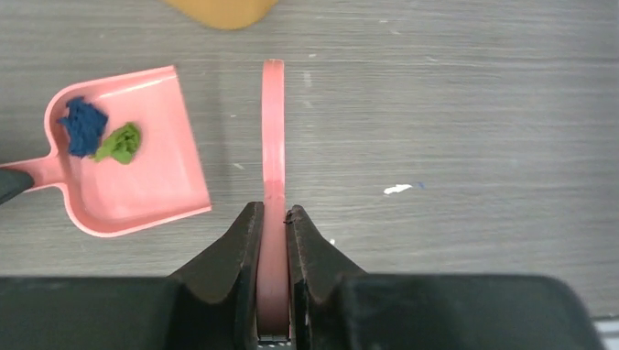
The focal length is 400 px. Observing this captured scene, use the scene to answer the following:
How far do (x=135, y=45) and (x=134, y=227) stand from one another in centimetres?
17.6

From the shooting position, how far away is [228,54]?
39.0 cm

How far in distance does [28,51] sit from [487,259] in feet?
1.696

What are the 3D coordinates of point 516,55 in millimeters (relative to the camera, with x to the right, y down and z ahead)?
(233, -135, 458)

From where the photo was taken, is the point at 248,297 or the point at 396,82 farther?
the point at 396,82

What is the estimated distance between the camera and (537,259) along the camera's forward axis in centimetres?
46.6

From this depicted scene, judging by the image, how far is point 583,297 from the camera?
480 mm

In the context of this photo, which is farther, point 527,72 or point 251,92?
point 527,72

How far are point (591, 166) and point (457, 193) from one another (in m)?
0.173

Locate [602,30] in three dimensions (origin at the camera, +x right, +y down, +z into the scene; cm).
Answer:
(34.3, -16.9, 48.2)

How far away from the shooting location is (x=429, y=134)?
43.7cm

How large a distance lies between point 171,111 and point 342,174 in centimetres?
18.4

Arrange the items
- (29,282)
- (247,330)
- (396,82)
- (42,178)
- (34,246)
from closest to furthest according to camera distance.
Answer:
(29,282), (247,330), (42,178), (34,246), (396,82)

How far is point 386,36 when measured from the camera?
1.395 feet

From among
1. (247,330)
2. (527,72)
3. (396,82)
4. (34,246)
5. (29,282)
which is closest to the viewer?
(29,282)

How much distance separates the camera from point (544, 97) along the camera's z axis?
46.6 centimetres

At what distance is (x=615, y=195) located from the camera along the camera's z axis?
48.7 cm

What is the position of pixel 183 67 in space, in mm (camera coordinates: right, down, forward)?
(-125, -106, 381)

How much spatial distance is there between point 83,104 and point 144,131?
0.058 m

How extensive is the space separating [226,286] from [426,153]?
1.281 ft

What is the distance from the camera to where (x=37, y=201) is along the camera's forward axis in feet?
1.161

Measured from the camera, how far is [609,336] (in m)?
0.486

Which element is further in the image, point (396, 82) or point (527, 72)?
point (527, 72)
